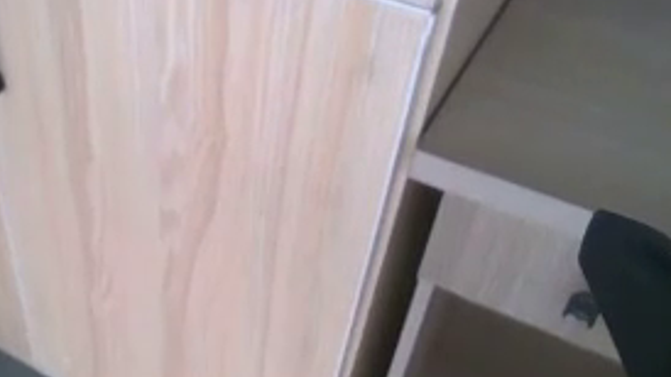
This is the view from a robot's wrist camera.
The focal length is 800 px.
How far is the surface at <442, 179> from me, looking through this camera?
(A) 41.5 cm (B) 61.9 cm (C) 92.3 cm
B
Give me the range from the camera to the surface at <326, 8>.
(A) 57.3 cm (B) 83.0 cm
A
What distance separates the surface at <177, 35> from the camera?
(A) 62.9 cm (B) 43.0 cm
A
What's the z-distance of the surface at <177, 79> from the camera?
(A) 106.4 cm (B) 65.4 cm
B
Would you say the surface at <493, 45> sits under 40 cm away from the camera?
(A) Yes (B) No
B
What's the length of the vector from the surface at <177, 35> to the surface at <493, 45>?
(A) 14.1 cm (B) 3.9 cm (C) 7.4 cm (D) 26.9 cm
D
